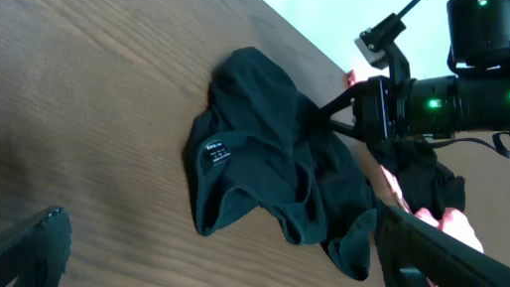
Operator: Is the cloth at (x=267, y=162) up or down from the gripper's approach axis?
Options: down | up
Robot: down
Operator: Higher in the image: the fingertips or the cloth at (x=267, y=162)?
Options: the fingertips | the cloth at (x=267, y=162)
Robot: the cloth at (x=267, y=162)
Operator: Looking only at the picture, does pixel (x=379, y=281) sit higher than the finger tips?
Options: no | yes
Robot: no
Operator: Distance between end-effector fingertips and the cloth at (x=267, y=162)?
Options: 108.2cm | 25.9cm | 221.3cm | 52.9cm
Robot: 25.9cm
